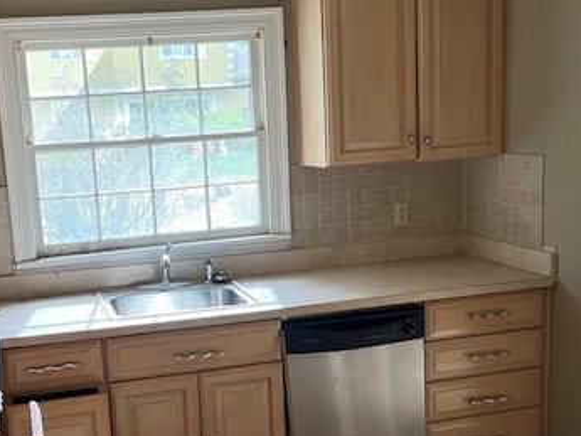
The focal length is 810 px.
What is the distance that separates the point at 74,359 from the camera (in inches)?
106

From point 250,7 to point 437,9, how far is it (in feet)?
2.46

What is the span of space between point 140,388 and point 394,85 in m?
1.56

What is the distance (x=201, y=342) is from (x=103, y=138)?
1.00 m

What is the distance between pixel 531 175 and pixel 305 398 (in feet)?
4.23

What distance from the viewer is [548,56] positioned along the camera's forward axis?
10.5ft

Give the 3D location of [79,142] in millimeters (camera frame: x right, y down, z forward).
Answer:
(-860, -311, 3250)

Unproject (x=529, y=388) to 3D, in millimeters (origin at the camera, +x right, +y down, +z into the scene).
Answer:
(958, 688, 3337)

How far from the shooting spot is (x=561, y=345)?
3261 mm

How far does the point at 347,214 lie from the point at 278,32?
2.78ft

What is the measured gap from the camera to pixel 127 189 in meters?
3.35

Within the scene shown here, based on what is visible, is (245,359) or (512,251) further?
(512,251)

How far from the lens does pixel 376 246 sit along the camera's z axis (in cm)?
368

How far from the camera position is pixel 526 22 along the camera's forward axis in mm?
3319

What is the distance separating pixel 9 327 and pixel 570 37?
7.46ft

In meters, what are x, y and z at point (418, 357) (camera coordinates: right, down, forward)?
(0.49, 0.54, 3.14)

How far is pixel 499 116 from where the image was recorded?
11.4 ft

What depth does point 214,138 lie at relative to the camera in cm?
345

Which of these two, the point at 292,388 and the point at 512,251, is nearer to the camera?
the point at 292,388

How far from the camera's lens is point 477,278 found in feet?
10.8
